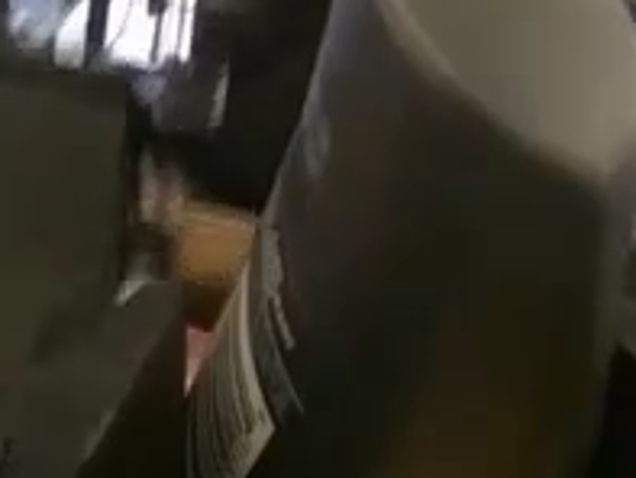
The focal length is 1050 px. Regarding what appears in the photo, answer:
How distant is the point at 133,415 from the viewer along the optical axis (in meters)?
0.079

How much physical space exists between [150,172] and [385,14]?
8.1 centimetres

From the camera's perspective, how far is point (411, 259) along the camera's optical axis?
76 mm

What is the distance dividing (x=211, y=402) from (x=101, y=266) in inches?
2.21

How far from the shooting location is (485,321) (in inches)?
3.00

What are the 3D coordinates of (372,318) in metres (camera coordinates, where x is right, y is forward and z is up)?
(0.004, 0.078, -0.006)

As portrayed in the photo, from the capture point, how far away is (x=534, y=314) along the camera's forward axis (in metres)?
0.076

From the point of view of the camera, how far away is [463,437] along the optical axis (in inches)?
3.14

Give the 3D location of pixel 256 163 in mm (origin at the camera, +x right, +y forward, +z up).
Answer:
(-9, 152, 11)

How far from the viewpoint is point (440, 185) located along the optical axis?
7.3 centimetres

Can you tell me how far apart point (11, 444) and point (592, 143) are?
0.044 meters

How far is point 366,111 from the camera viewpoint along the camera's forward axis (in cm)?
7.6

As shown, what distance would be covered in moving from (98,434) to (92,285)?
0.076 metres

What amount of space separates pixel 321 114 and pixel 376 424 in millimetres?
24

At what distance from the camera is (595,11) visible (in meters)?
0.084

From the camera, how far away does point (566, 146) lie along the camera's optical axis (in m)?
0.072

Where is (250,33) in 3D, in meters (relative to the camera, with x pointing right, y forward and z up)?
(-0.010, 0.147, 0.029)
